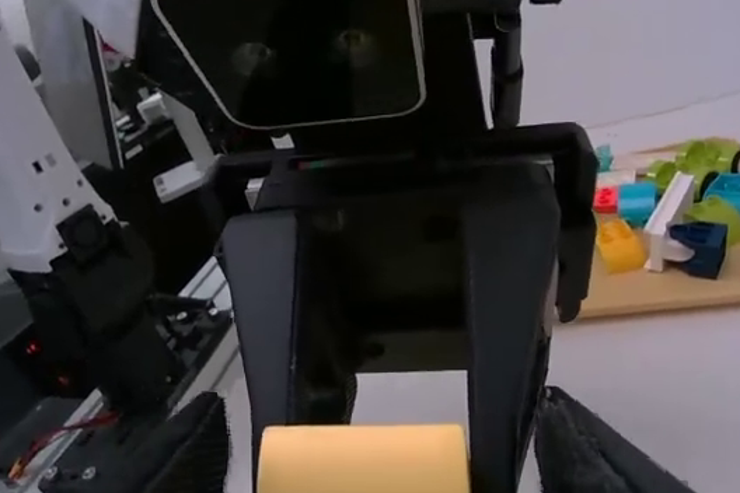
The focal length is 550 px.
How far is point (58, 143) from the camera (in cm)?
37.4
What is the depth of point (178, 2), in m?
0.093
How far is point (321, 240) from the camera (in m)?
0.137
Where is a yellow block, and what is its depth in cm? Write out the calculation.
Location: (365, 485)
Edge pixels: (258, 485), (470, 485)
Size in pixels = 470 - 258 = 212 px
Actual size ≈ 3.3 cm
Distance = focal length · actual size / size in pixels = 550 · 3.3 / 212 = 8.6 cm
